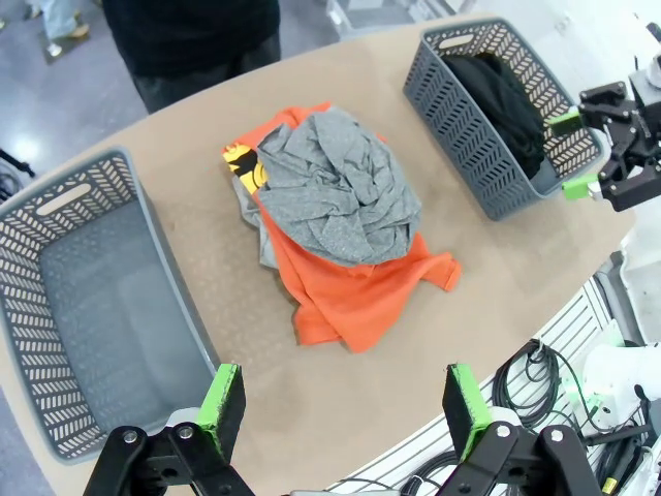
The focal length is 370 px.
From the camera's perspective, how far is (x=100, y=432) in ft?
1.26

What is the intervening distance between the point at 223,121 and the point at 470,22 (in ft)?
1.42

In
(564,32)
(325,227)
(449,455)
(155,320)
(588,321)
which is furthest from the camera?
(564,32)

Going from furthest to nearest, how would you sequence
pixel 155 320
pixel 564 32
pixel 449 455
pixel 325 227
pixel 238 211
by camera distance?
pixel 564 32 > pixel 449 455 > pixel 238 211 > pixel 155 320 > pixel 325 227

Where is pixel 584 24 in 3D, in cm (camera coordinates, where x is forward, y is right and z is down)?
(119.0, 115.5, -101.6)

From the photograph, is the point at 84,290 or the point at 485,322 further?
the point at 485,322

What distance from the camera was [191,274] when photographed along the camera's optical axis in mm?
468

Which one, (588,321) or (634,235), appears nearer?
(588,321)

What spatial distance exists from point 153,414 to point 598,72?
1.98 metres

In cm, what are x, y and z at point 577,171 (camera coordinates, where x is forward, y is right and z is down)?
(49.6, 39.5, -12.3)

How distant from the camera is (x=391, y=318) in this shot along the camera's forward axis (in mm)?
454

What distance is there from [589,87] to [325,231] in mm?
1735

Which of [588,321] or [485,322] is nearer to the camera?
[485,322]

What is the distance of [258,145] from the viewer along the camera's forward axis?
0.44 metres

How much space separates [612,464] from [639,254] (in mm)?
1289

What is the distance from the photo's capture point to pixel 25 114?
1.33 metres

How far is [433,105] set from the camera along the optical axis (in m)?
0.54

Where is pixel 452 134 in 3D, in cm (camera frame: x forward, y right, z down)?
(53.2, 18.7, -17.2)

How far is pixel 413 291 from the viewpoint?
19.96 inches

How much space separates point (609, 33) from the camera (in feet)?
3.60

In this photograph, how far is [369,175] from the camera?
0.43 m

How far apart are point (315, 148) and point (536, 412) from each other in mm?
656

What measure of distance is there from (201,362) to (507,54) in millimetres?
708
